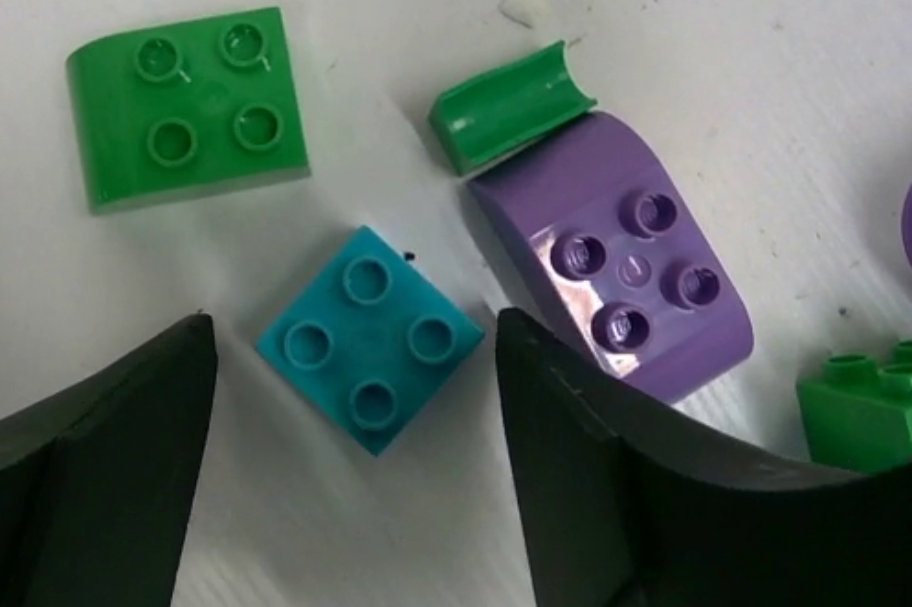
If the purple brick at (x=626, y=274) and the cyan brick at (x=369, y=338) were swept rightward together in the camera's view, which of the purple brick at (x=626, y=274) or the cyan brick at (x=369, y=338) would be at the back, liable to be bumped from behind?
The cyan brick
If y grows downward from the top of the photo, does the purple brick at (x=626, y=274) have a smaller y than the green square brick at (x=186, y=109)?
No
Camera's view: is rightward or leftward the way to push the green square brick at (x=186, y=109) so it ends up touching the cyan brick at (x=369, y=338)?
Rightward
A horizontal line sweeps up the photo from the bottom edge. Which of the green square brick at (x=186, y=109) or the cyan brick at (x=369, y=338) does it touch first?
The cyan brick
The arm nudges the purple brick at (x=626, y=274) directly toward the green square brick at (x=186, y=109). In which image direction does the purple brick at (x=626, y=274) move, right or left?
Left
